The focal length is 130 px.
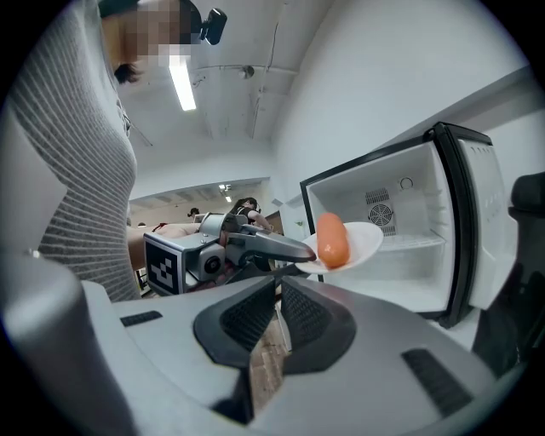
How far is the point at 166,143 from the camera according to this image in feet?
7.344

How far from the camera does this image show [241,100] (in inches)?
73.75

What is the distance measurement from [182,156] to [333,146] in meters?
2.953

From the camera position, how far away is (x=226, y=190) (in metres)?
4.190

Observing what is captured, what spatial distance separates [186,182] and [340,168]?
9.618 ft

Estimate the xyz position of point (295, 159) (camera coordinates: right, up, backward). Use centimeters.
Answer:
(34.5, 92.1, -203.5)

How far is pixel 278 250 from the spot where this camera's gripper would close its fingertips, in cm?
4.0

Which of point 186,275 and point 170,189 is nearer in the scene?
point 186,275

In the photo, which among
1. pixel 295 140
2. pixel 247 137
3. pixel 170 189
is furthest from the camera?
pixel 247 137

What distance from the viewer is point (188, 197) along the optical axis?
3990 millimetres

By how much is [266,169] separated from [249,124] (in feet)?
3.618

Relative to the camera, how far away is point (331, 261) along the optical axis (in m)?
0.107

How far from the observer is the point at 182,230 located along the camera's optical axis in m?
0.142

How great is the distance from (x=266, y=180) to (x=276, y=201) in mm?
610

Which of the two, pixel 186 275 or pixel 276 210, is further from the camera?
pixel 276 210

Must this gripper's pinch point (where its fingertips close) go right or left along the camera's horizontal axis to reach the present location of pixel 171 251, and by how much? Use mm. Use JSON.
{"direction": "left", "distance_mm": 76}

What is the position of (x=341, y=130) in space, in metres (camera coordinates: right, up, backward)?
(0.637, 0.795, -1.008)

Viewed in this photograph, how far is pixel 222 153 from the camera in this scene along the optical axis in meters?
2.631

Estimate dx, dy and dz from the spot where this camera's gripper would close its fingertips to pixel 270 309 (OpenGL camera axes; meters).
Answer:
(0.004, -0.028, 0.011)

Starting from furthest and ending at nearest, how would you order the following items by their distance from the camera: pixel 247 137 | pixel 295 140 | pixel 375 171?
1. pixel 247 137
2. pixel 295 140
3. pixel 375 171

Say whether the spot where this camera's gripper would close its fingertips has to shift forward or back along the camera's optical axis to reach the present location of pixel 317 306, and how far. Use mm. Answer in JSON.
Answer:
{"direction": "back", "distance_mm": 42}

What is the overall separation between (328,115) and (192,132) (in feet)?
9.349

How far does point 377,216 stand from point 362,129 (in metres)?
0.852

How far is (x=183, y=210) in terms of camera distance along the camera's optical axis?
4.044 metres

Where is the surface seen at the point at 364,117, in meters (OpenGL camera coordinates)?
(0.705, 0.764, -0.735)

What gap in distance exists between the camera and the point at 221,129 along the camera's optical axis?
245.5cm

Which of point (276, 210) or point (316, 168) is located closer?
point (316, 168)
